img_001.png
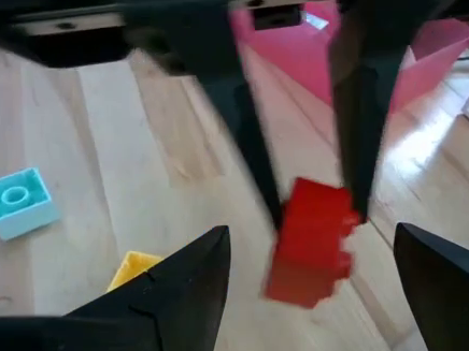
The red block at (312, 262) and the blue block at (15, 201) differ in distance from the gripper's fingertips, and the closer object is the red block.
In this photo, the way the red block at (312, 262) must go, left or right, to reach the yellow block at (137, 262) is left.
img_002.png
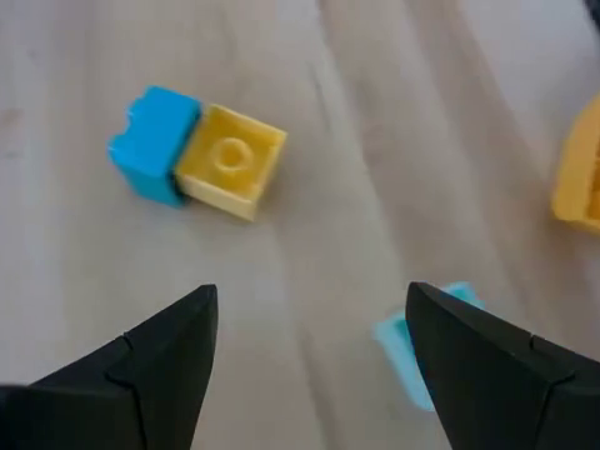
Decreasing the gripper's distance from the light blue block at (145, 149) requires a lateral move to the left.
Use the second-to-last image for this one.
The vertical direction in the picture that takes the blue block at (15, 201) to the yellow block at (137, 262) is down.
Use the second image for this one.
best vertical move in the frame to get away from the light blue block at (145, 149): down
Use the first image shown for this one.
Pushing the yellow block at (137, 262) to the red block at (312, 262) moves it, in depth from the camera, closer
